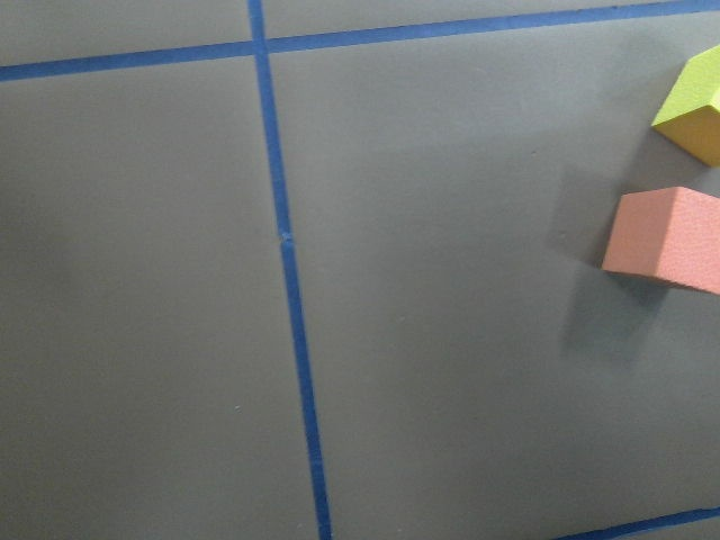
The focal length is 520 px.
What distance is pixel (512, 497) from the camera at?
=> Its depth is about 39.7 cm.
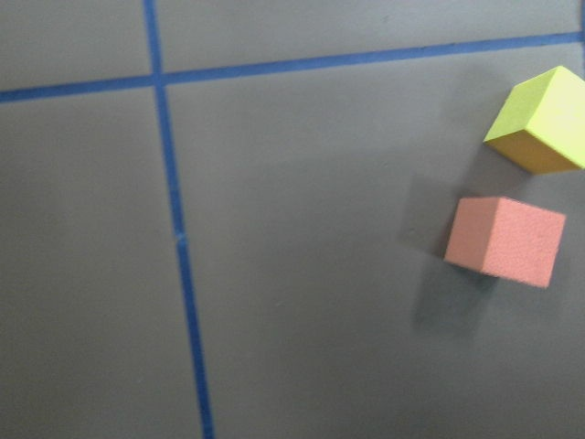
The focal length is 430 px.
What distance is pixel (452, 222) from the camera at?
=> Its depth is about 38.3 cm.
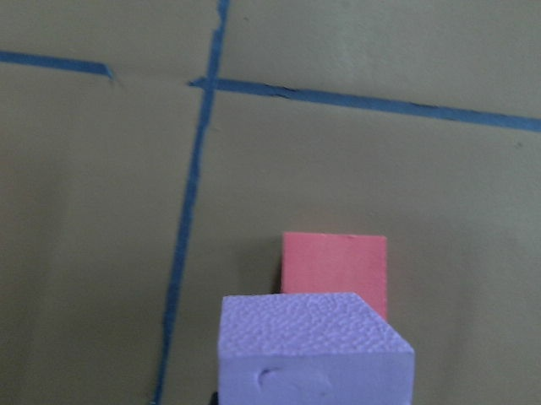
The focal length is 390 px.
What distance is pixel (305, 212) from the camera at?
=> Its depth is about 30.2 cm.
